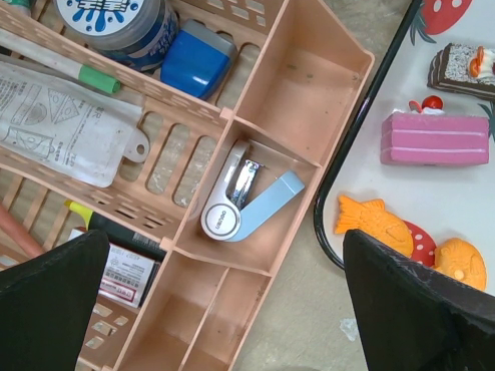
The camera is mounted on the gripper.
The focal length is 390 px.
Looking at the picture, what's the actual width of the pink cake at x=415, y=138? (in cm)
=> About 3.4 centimeters
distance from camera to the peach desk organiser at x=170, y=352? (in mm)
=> About 265 millimeters
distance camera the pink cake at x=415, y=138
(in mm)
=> About 265 millimeters
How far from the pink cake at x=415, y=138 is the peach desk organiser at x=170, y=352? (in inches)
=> About 8.7 inches
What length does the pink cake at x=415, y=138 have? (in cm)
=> About 6.9 centimeters
